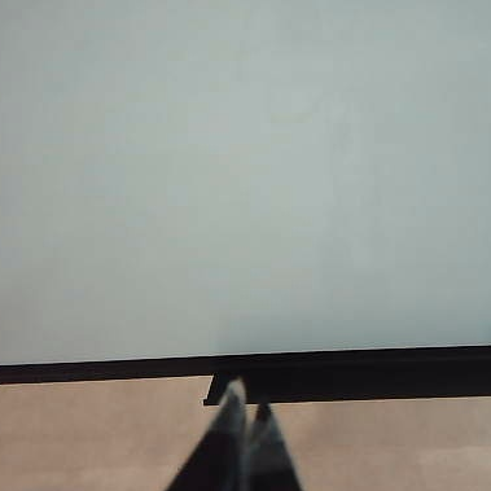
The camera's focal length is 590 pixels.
The whiteboard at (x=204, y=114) on the left side of the tool?
Yes
